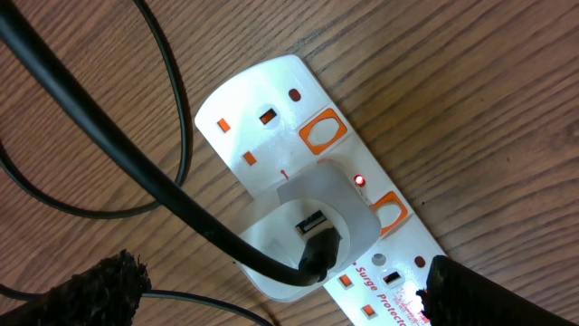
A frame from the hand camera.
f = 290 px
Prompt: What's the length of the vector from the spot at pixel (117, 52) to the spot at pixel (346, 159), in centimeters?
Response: Best guess: 16.0 cm.

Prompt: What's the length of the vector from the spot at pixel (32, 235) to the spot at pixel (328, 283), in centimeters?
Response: Best guess: 23.6 cm.

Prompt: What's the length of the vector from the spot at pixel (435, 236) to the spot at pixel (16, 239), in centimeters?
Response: Best guess: 31.4 cm.

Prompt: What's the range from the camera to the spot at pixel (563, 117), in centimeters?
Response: Its depth is about 15.3 cm.

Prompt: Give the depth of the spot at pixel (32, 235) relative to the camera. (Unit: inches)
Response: I'd say 9.1 in.

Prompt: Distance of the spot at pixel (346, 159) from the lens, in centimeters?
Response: The camera is 15.2 cm from the spot at pixel (346, 159).

